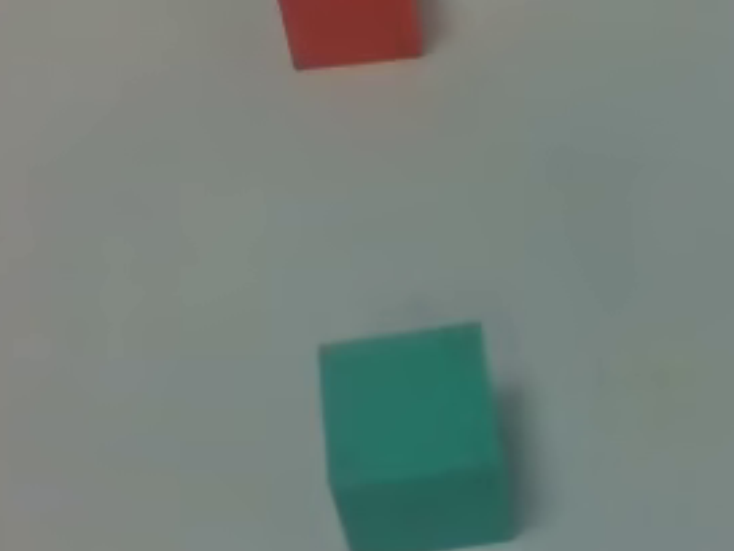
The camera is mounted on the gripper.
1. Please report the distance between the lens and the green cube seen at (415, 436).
That's 38.1 centimeters.
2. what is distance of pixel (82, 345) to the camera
Roughly 45.9 centimeters from the viewpoint.
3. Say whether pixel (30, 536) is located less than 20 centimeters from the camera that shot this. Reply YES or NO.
NO
